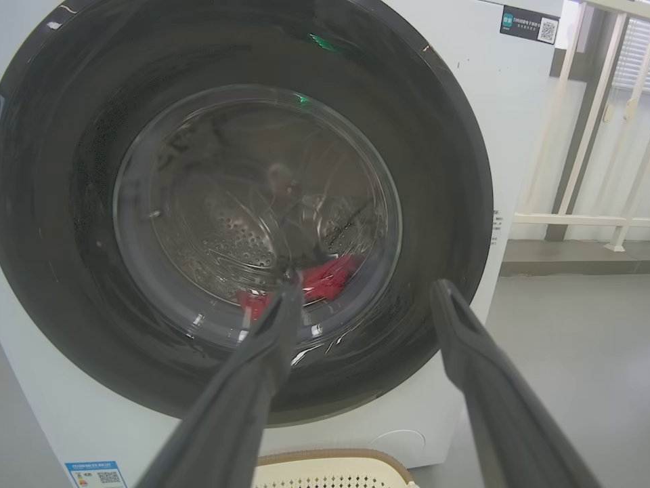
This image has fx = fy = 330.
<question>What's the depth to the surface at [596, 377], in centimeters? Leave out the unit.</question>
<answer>74.9</answer>
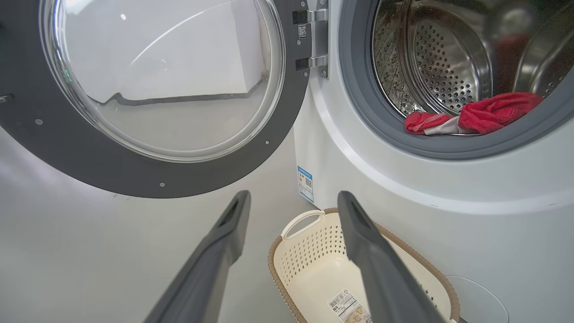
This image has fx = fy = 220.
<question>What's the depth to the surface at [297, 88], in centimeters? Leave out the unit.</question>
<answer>43.0</answer>
